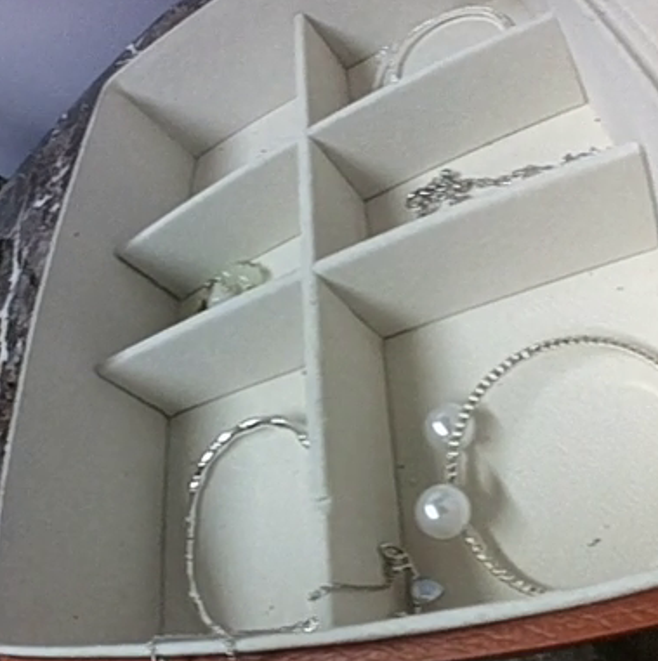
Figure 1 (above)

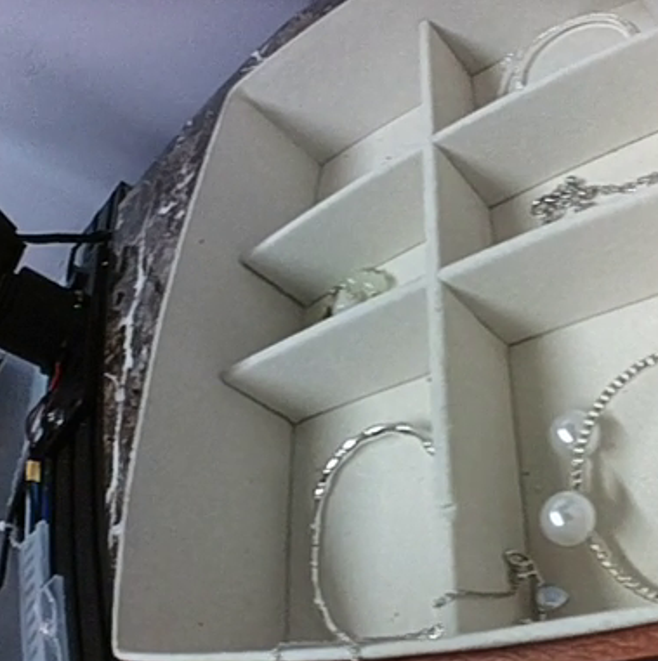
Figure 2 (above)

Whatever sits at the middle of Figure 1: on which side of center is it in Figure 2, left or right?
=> right
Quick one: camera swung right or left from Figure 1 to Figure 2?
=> left
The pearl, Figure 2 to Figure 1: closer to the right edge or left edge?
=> left edge
